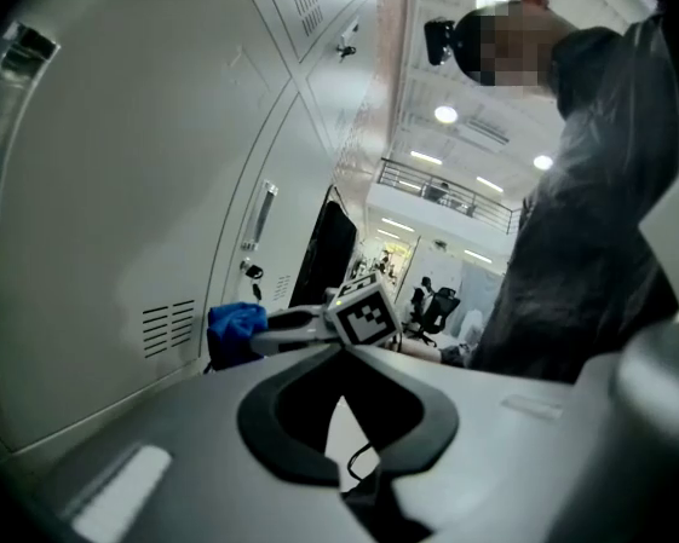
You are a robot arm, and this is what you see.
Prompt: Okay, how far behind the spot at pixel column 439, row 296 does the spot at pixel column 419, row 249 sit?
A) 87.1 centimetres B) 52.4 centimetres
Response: A) 87.1 centimetres

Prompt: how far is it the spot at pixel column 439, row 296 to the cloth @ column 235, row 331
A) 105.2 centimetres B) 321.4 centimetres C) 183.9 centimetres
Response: B) 321.4 centimetres

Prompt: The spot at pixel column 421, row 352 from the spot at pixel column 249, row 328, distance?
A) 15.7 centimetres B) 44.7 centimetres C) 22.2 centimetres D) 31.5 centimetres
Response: C) 22.2 centimetres

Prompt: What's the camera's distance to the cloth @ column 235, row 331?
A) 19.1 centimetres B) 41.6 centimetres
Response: A) 19.1 centimetres

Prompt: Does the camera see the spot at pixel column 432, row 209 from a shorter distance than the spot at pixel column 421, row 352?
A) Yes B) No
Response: B) No

